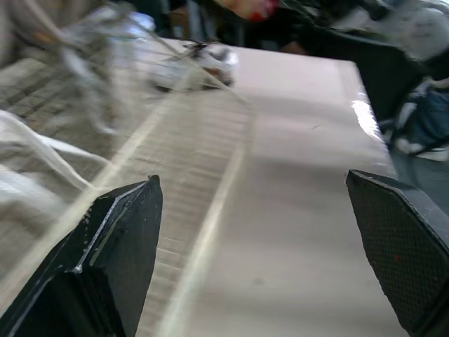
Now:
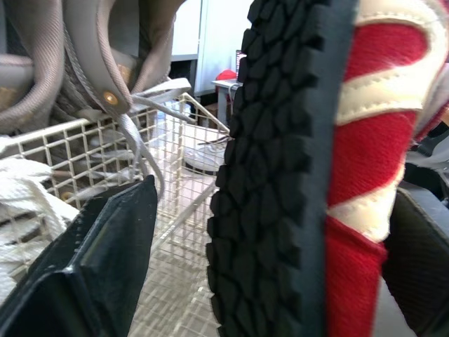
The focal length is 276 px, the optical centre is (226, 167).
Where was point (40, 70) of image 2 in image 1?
out of view
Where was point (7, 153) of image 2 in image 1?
out of view
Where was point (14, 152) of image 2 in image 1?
out of view
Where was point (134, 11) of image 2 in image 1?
out of view
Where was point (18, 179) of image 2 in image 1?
out of view
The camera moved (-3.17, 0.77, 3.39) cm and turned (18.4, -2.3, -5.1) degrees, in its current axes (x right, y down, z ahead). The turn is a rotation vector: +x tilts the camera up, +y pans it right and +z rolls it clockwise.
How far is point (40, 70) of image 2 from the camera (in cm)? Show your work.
In image 1: out of view, so can't triangulate
Estimated depth: about 12.9 cm
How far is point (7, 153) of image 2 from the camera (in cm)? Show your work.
In image 1: out of view, so can't triangulate
Estimated depth: about 12.4 cm
